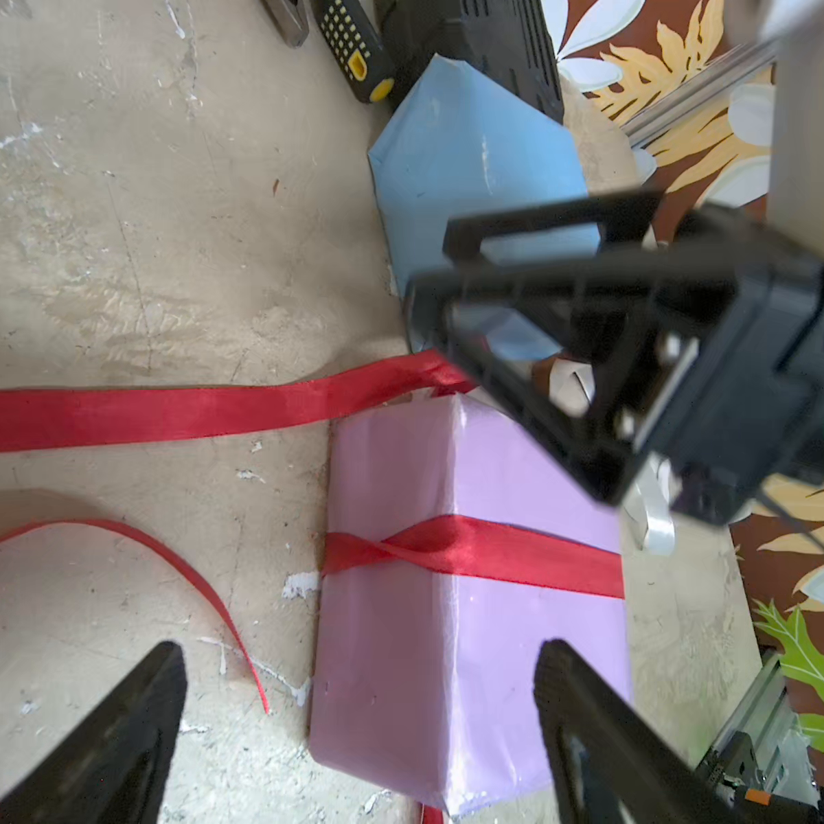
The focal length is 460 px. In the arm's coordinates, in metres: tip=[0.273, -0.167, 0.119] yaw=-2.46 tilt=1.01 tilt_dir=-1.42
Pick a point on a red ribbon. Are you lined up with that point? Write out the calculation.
Red ribbon: pixel (480, 555)
Where the gripper would land if lowered straight down: (191, 632)
Offset right in the image ~ 0.073 m
Offset up in the image ~ 0.025 m
Image right, in the arm's axes = (cos(yaw), sin(yaw)) = (cos(-2.46), sin(-2.46)) = (-0.777, -0.630)
Image up, in the arm's axes = (-sin(yaw), cos(yaw)) = (0.630, -0.777)
Move = offset right * image right + offset up * image up = 0.073 * (-0.777, -0.630) + 0.025 * (0.630, -0.777) = (-0.041, -0.065) m
Target = tip + move = (0.273, -0.167) + (-0.041, -0.065) = (0.232, -0.232) m
Length of the move = sqrt((-0.041)**2 + (-0.065)**2) = 0.077 m
Lined up (within 0.02 m)? 0.077 >= 0.02, so no
